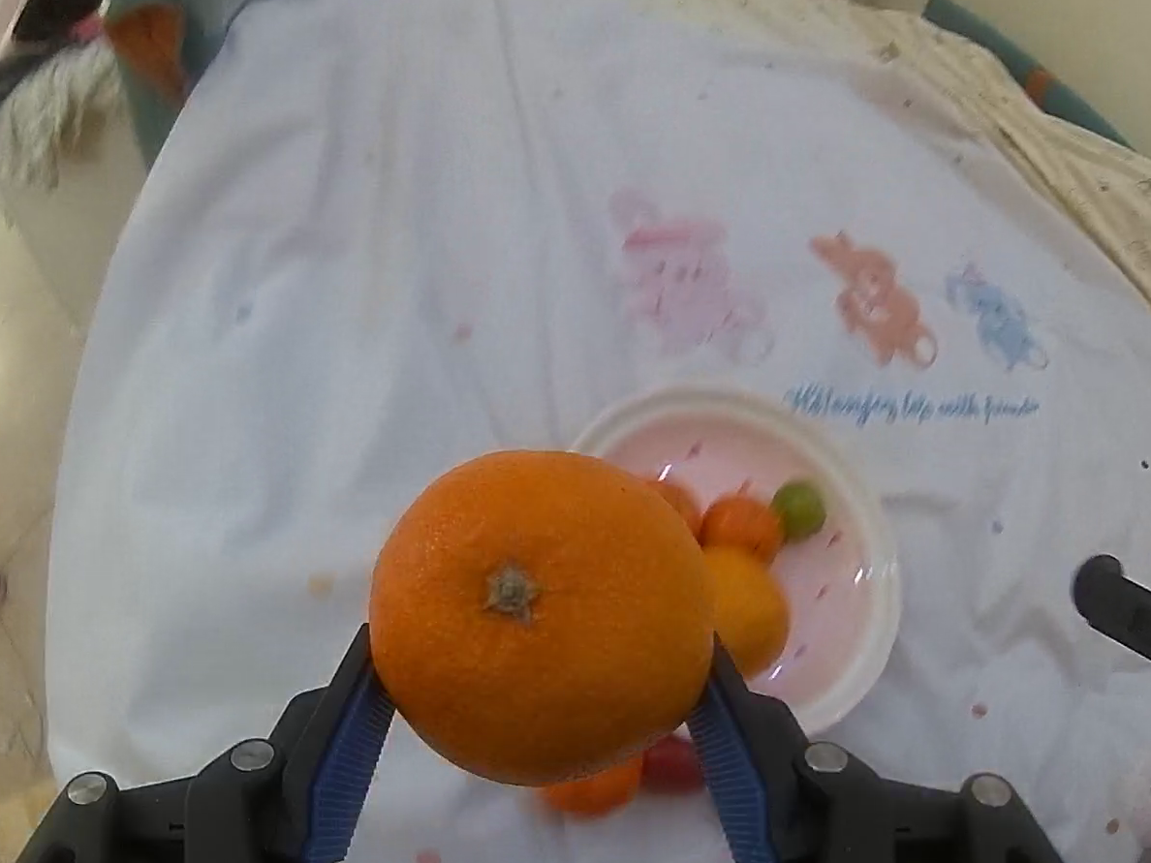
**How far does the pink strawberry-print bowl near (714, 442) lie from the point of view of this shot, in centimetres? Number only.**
33.5

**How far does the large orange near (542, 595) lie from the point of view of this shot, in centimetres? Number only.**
8.4

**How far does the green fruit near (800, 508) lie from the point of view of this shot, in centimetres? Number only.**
30.5

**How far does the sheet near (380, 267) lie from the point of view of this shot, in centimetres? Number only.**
34.5

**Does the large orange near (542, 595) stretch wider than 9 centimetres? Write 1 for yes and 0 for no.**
0

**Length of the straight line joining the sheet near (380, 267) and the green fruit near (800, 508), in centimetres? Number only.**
28.6

